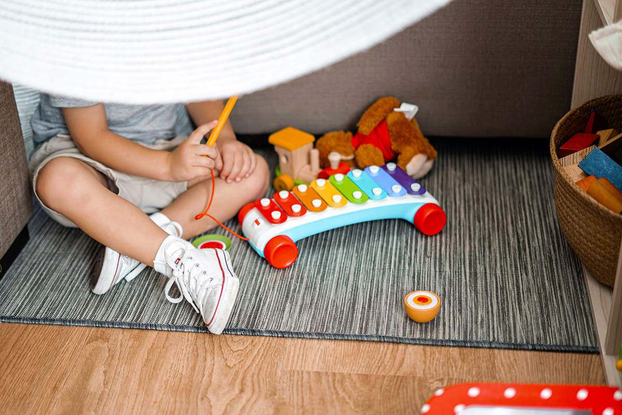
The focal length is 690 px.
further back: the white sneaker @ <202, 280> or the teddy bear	teddy bear
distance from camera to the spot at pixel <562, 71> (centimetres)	156
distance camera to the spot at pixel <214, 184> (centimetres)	146
